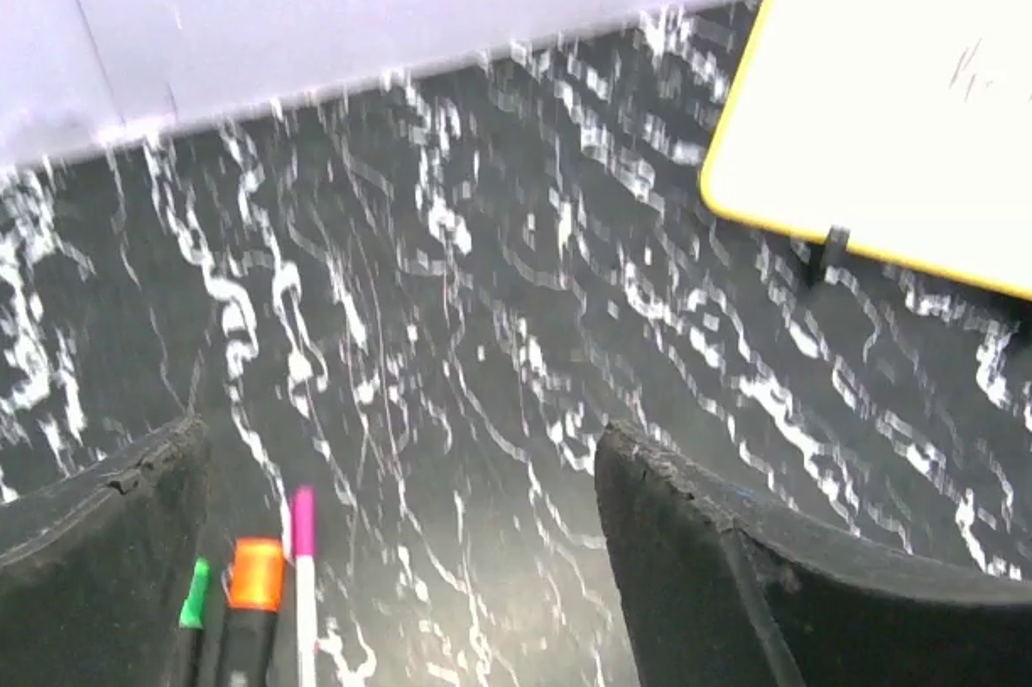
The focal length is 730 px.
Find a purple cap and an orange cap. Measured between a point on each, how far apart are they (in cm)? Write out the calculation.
Purple cap: at (303, 503), depth ≈ 42.5 cm
Orange cap: at (259, 566), depth ≈ 39.8 cm
Gap across the image ≈ 3.5 cm
Depth gap = 42.5 − 39.8 = 2.7 cm
Distance = √(gap across the image² + depth gap²) = √(3.5² + 2.7²) = 4.4 cm
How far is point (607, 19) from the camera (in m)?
0.69
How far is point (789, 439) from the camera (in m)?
0.46
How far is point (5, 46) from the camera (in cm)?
50.6
